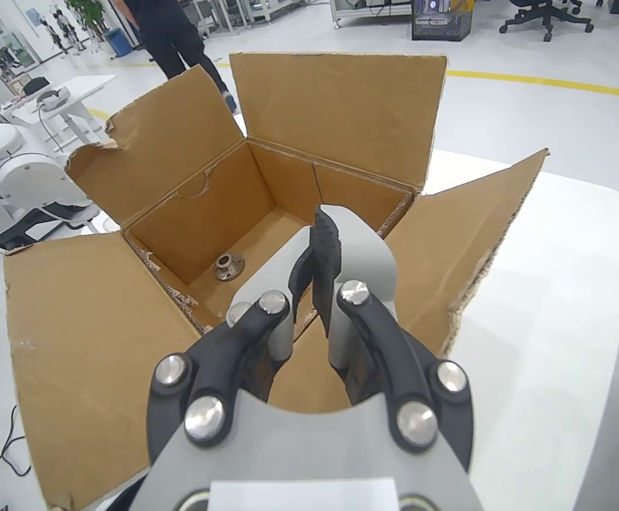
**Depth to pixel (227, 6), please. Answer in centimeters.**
That's 397.9 centimeters.

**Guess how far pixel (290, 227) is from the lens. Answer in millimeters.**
523 millimeters.

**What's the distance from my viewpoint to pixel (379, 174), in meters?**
The depth is 0.299 meters.

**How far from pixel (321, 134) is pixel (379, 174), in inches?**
3.5 inches or so.

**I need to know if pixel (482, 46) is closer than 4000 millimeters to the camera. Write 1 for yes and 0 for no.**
1

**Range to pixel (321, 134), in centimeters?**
32.7 centimeters or so.

